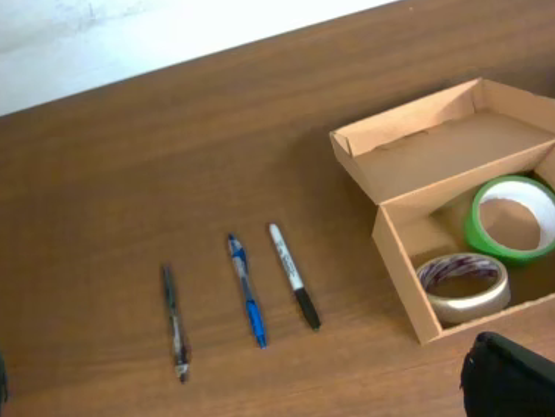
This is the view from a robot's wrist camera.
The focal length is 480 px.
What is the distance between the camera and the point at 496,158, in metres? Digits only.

0.49

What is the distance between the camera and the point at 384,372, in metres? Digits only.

0.53

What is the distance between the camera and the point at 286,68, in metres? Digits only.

0.68

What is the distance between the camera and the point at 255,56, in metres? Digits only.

0.70

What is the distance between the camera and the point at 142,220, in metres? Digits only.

0.63

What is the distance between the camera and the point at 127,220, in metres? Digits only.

0.63

